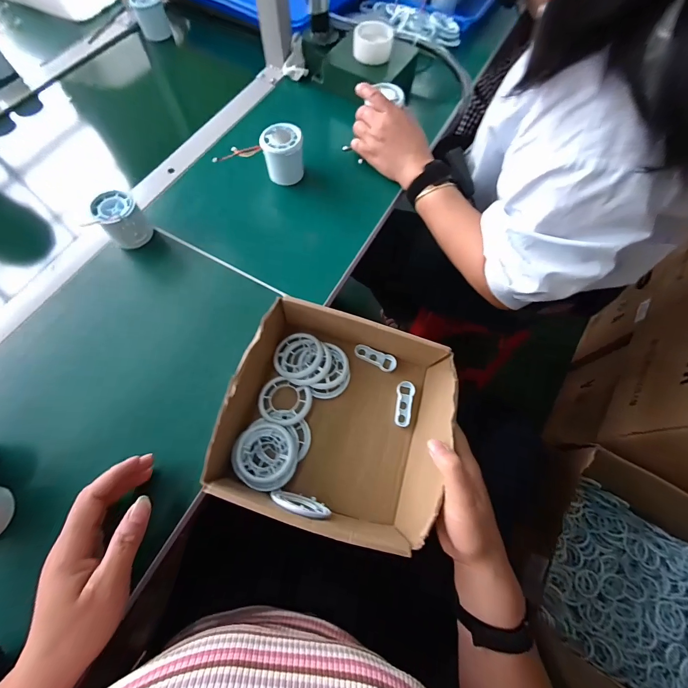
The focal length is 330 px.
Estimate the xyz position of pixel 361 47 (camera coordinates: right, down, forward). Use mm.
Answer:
(27, -472, 524)

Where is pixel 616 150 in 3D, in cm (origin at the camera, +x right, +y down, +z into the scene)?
(24.3, -17.3, 29.4)

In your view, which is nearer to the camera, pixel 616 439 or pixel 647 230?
pixel 647 230

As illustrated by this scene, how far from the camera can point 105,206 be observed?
1.345ft

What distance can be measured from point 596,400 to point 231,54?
1.27 m

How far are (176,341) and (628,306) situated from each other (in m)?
1.24

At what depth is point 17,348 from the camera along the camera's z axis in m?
0.40

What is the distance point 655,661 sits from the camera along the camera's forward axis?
0.71m

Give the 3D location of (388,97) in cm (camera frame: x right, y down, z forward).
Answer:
(6.6, -36.3, 48.7)

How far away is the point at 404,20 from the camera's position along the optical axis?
1.996 ft

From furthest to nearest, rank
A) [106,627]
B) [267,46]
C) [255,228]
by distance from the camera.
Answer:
[267,46]
[255,228]
[106,627]

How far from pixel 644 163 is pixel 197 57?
86.0 centimetres

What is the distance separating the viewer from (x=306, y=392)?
36.1 cm

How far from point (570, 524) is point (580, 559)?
0.07 meters

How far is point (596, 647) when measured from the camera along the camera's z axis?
727 mm

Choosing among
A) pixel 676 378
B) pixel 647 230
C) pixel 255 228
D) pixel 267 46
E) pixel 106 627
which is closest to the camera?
pixel 106 627

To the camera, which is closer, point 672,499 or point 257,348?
point 257,348

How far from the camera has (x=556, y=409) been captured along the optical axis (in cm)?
106.0

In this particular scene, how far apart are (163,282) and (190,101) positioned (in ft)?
1.80

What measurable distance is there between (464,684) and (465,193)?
59.3 centimetres

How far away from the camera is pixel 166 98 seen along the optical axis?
76.5 centimetres

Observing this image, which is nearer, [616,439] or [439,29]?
[439,29]

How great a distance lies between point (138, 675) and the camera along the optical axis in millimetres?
223
